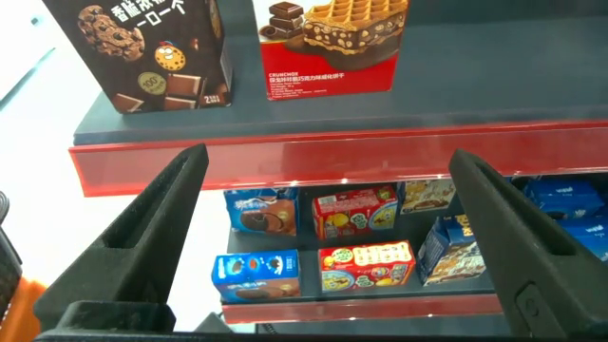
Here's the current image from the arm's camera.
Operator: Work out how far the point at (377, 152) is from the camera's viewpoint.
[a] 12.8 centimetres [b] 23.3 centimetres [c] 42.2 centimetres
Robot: [b]
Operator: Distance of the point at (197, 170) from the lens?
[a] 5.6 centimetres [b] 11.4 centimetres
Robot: [b]
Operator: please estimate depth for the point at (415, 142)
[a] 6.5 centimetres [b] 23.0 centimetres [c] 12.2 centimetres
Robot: [b]
